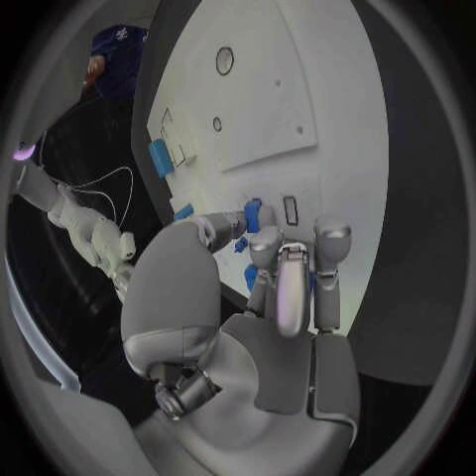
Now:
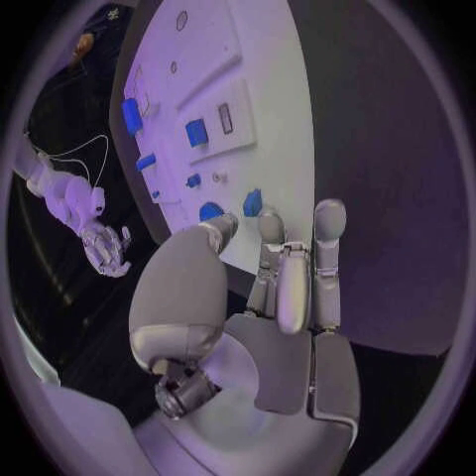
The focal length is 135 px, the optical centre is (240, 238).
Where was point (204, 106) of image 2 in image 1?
[263, 186]
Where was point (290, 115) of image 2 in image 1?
[360, 223]
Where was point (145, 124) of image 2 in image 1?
[178, 170]
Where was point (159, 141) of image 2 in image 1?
[197, 194]
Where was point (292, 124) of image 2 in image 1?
[360, 231]
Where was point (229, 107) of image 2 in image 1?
[297, 200]
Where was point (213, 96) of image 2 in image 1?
[277, 180]
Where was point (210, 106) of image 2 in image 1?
[272, 190]
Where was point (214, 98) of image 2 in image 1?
[278, 183]
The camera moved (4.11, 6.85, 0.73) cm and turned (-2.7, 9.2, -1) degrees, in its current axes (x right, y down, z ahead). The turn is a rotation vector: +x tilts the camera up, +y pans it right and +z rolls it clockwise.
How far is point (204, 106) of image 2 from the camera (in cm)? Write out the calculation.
In image 1: (263, 186)
Lens distortion: too large to triangulate
Estimated depth ≈ 11.6 cm
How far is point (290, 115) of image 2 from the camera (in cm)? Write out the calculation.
In image 1: (360, 223)
Lens distortion: too large to triangulate
Estimated depth ≈ 8.9 cm
